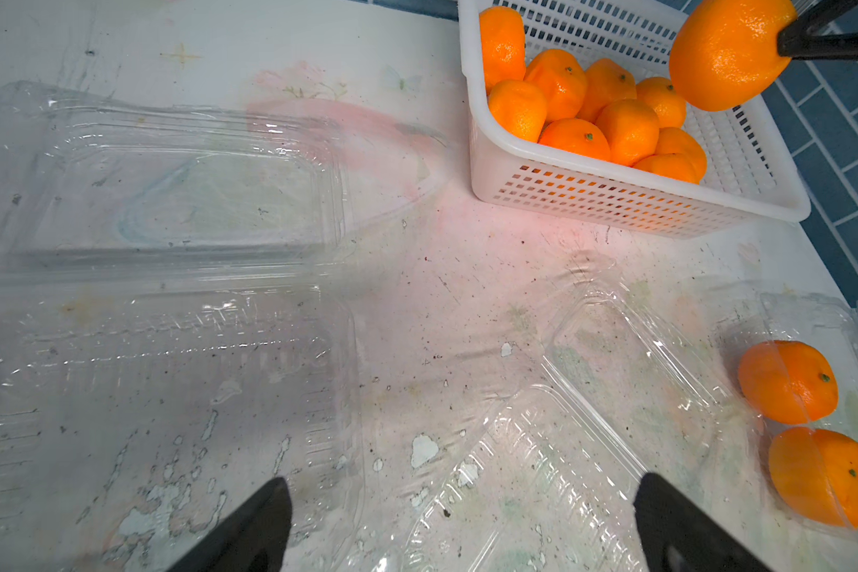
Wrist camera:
Of the container at x=166, y=341 and the orange at x=724, y=64, the one the claw is nearest to is the container.
